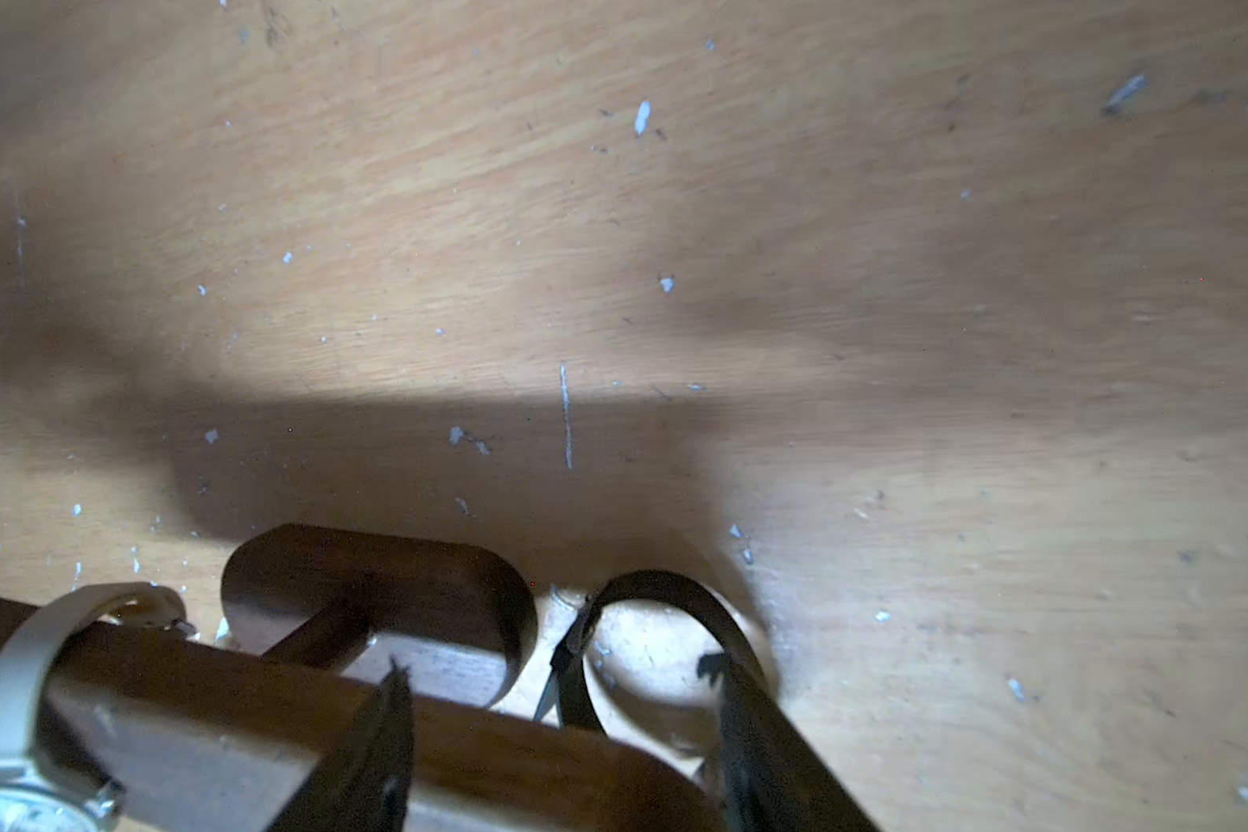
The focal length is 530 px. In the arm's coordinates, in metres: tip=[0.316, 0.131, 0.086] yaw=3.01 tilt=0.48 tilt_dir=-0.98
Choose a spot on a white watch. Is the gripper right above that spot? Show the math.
White watch: at (38, 805)
Going straight down, the gripper lands at: (635, 540)
Offset right in the picture ≈ -0.128 m
Offset up in the picture ≈ -0.047 m
Picture right, in the arm's axes = (cos(yaw), sin(yaw)) = (cos(3.01), sin(3.01)) = (-0.991, 0.131)
Picture up, in the arm's axes = (-sin(yaw), cos(yaw)) = (-0.131, -0.991)
Move = offset right × picture right + offset up × picture up = -0.128 × (-0.991, 0.131) + (-0.047) × (-0.131, -0.991) = (0.133, 0.030) m
Goal = tip + move = (0.316, 0.131) + (0.133, 0.030) = (0.449, 0.161) m
Length of the move = √(0.133² + 0.030²) = 0.136 m
Lined up (within 0.02 m)? 0.136 ≥ 0.02, so no
